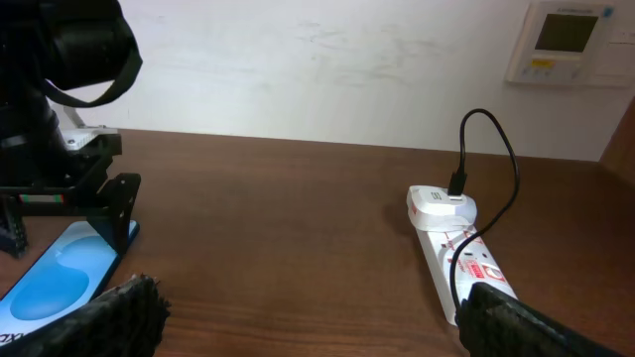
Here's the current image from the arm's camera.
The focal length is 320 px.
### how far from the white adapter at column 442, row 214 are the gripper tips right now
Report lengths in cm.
28.7

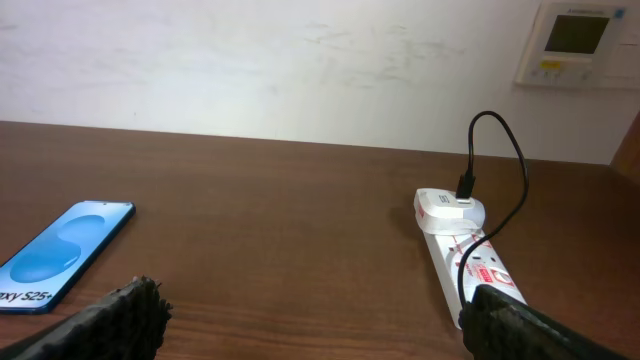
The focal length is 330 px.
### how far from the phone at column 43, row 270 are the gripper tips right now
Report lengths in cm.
33.1

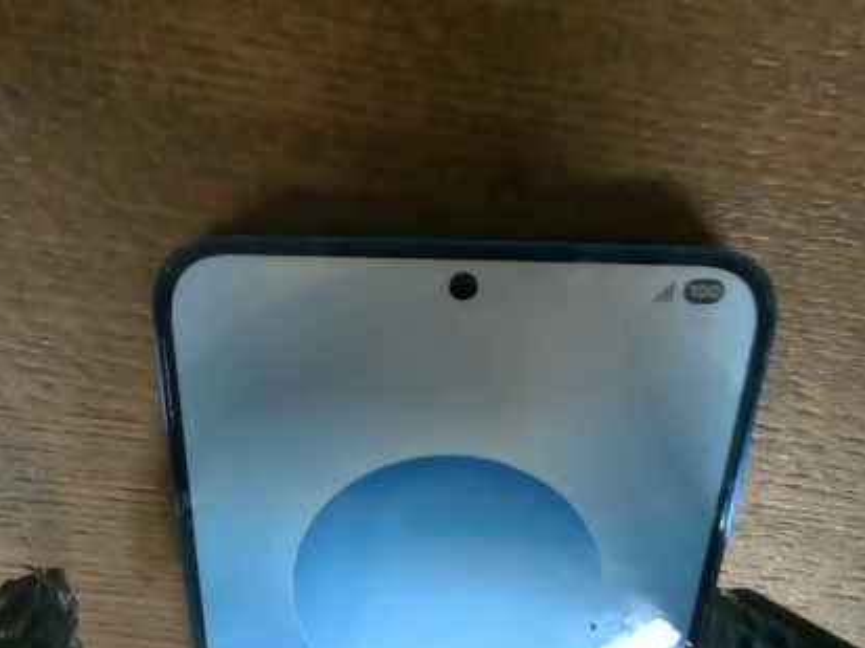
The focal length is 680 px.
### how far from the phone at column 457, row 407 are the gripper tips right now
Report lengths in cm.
3.2

